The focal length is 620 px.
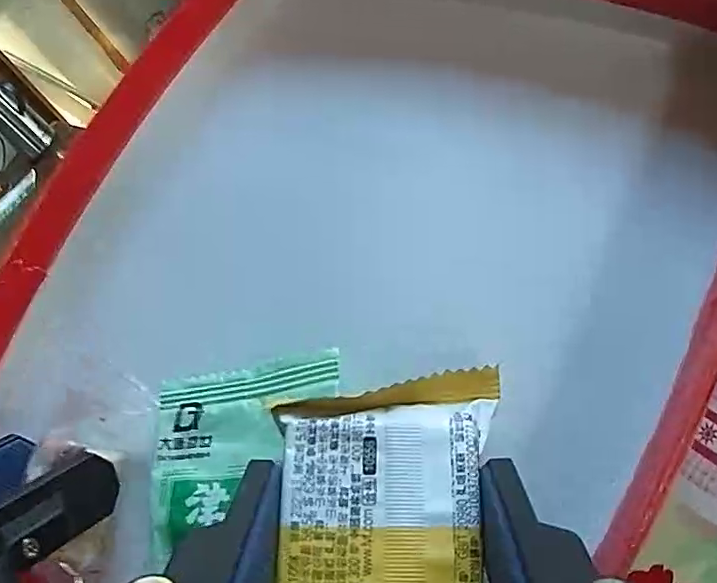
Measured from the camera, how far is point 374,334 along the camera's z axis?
15.5 cm

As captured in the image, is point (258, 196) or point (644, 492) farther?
point (258, 196)

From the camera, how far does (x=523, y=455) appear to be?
0.418ft

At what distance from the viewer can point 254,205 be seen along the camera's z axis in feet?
0.618

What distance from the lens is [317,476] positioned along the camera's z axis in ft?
0.380

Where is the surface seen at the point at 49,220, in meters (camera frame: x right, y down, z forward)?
(-0.111, -0.027, 0.202)

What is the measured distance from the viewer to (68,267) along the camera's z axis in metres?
0.205

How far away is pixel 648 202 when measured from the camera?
0.140 metres

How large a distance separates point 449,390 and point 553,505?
3.3cm

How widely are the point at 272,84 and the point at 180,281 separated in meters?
0.078

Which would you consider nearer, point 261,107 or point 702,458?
point 702,458

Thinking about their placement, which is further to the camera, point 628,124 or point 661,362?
point 628,124

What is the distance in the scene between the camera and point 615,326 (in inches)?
5.15

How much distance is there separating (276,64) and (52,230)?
0.101 meters

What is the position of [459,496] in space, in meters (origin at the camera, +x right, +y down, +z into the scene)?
(0.019, 0.038, 0.110)

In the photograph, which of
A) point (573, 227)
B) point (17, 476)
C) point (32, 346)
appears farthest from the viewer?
point (32, 346)

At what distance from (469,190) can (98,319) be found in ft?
0.408

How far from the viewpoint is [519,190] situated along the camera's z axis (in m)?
0.157

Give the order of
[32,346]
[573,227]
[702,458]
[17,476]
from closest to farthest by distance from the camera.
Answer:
1. [702,458]
2. [573,227]
3. [17,476]
4. [32,346]

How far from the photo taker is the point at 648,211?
0.457 ft

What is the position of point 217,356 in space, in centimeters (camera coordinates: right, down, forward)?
(-4.0, 1.8, 16.9)

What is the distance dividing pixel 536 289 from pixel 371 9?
0.407 feet

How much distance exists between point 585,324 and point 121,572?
138 mm
